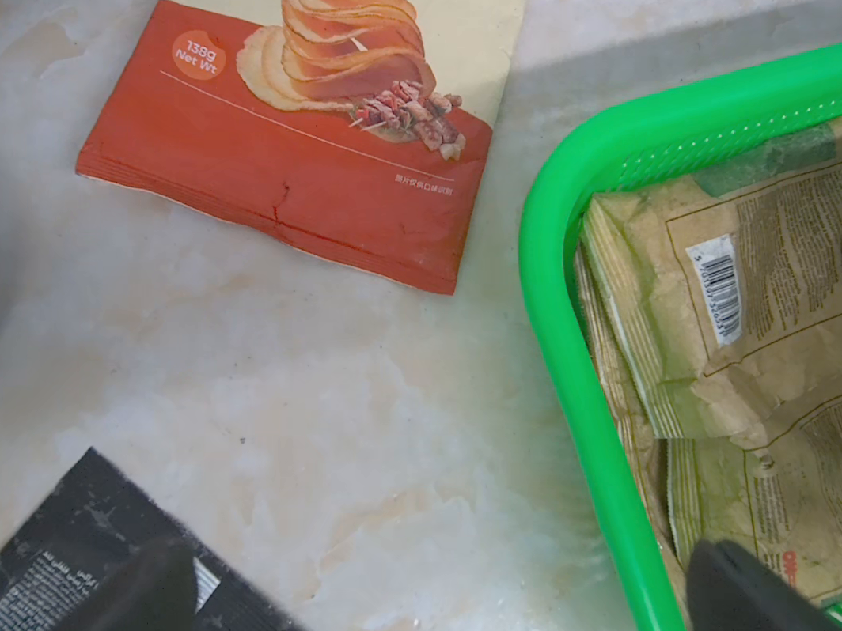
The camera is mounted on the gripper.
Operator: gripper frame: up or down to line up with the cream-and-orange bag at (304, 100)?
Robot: Up.
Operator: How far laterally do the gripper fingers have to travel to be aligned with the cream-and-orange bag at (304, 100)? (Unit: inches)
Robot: 2.5 inches left.
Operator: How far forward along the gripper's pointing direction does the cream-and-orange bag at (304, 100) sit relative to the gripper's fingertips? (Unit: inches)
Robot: 8.7 inches.
